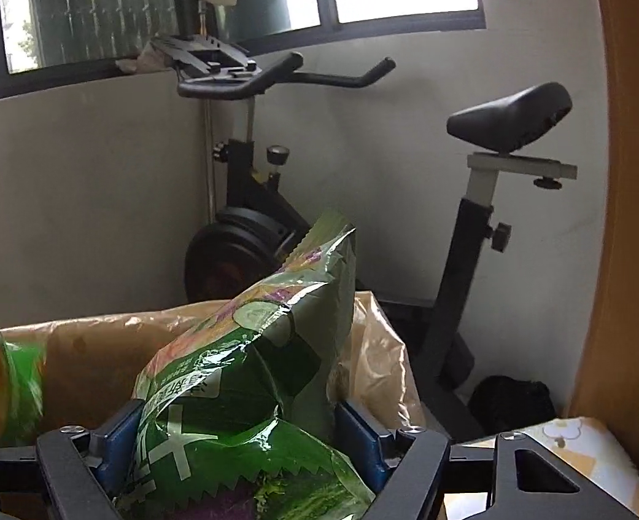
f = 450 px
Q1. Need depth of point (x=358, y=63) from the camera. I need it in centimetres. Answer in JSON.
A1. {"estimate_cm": 112.3}

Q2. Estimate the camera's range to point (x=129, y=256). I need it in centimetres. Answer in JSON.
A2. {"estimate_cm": 124.1}

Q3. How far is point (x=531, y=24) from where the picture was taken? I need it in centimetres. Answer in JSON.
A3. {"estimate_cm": 85.4}

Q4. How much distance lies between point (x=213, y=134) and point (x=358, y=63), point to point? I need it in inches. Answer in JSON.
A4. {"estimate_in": 21.6}

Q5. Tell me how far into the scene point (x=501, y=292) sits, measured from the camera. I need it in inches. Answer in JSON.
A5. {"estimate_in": 42.9}

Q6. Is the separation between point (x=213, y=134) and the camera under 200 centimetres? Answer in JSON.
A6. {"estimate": true}

